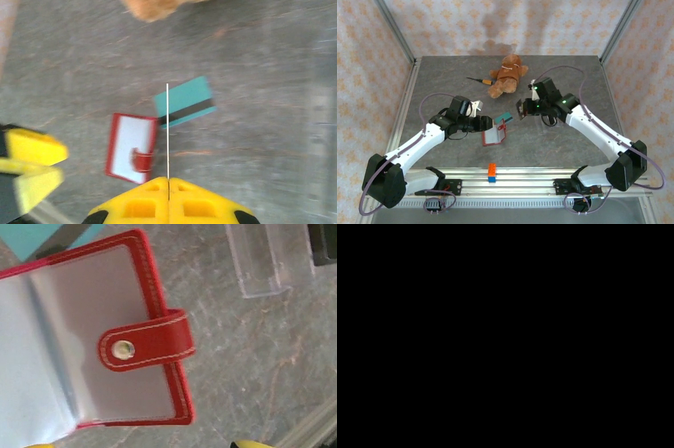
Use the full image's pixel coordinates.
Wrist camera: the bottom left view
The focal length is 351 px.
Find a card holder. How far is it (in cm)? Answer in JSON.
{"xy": [36, 365], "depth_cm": 19.1}
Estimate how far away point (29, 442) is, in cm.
18.9
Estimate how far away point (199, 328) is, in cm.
29.3
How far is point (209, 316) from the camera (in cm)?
30.0
